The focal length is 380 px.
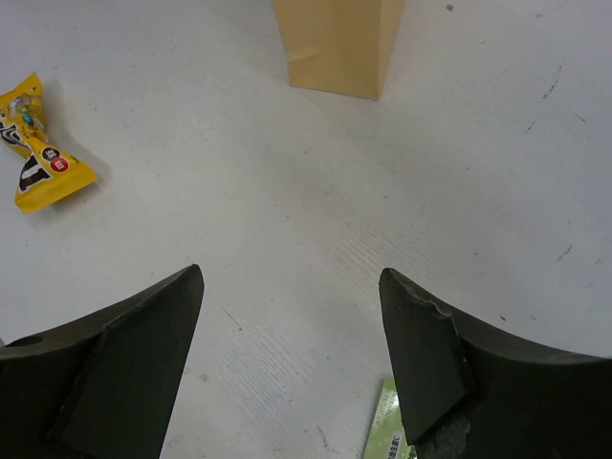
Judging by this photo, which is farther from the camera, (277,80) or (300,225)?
(277,80)

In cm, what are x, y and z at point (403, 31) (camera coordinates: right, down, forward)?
(8.5, -18.0, 32.8)

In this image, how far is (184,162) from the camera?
1.085ft

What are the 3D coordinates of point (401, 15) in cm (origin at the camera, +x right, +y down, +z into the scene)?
(8.2, -19.0, 32.1)

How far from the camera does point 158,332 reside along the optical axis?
0.105m

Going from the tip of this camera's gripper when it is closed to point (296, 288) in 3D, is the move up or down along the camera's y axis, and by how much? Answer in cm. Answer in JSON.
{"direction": "down", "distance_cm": 2.6}

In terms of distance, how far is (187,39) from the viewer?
352 millimetres

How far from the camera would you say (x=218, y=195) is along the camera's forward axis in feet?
1.055

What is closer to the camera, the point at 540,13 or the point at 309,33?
the point at 309,33

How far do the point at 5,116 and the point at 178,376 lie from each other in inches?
12.96

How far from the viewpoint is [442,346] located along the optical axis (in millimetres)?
83

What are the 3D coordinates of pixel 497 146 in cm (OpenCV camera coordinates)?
(15.5, -7.1, 30.0)

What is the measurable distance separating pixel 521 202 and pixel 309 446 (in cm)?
24.8

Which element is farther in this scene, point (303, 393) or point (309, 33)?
point (303, 393)

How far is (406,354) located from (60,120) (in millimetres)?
387

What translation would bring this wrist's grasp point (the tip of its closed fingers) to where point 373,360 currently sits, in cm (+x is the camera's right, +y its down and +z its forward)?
(5.7, 7.8, 13.4)

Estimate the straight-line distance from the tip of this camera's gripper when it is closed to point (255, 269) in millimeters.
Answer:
162

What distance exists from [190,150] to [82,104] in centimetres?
12.3

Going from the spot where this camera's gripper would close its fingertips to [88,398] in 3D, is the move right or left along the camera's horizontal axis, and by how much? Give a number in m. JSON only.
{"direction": "left", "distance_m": 0.036}

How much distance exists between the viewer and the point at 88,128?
349 mm

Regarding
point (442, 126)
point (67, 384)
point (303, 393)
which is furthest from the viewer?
point (442, 126)

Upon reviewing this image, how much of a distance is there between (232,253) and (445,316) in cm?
23.8

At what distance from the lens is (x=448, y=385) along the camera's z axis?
3.13 inches

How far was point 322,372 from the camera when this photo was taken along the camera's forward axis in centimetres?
28.7

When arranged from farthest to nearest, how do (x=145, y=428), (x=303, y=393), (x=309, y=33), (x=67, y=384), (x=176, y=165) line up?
(x=176, y=165)
(x=303, y=393)
(x=309, y=33)
(x=145, y=428)
(x=67, y=384)

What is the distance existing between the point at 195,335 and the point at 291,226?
0.118 m

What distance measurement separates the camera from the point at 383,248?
11.71 inches
